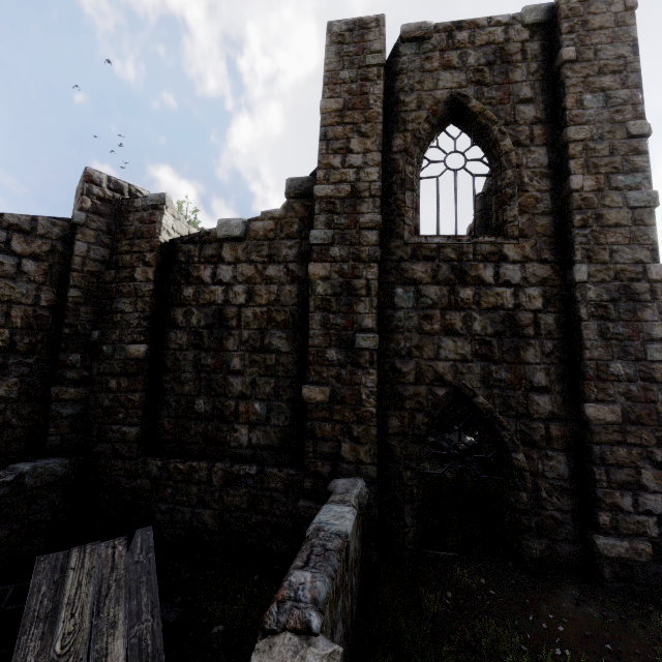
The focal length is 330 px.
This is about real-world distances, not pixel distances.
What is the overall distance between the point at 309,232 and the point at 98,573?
653cm

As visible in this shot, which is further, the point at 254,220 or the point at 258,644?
the point at 254,220

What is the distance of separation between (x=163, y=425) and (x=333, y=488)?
13.2 feet

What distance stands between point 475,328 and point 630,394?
2.52 metres

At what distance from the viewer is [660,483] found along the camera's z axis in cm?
506

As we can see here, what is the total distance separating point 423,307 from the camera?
6.30 m

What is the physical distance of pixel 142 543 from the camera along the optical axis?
5.03 metres

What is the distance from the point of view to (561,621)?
14.6 ft

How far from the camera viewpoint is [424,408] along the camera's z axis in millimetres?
6000

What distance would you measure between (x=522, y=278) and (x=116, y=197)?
8792 mm

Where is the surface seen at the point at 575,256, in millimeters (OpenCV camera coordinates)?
(4258, -1305, 5762)

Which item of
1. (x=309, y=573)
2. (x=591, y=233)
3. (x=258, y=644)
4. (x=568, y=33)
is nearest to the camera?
(x=258, y=644)

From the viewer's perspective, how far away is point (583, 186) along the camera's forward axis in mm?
5902

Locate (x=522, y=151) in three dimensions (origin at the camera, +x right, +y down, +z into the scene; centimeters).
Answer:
(377, -352, 650)

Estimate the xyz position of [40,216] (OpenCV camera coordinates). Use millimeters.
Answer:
(-5951, -2344, 6789)

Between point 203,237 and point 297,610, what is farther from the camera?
point 203,237

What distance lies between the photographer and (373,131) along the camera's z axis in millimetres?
6707

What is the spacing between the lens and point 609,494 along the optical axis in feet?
16.8

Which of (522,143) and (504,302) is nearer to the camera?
(504,302)

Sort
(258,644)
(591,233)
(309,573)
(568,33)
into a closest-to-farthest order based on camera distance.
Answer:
(258,644) → (309,573) → (591,233) → (568,33)

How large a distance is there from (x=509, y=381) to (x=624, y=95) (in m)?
5.63

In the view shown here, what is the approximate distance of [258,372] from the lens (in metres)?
6.67

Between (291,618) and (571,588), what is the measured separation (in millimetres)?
5013
